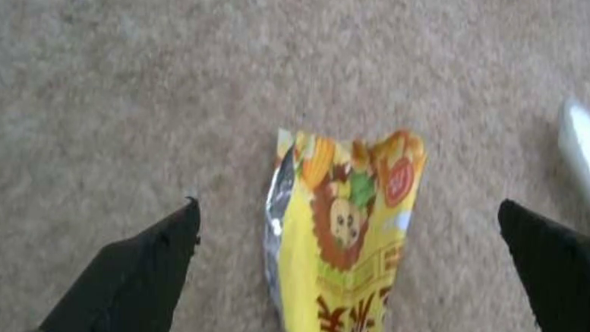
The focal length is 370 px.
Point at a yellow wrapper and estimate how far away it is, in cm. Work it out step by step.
Position in the image: (345, 285)
Opposite edges: (266, 274), (388, 296)
Apparent size = √((388 − 266)² + (296 − 274)²) = 124 px
Actual size ≈ 5.3 cm
Depth = focal length × actual size / apparent size = 370 × 5.3 / 124 = 15.8 cm
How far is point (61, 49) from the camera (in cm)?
17.4
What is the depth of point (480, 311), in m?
0.203
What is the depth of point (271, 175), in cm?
18.9
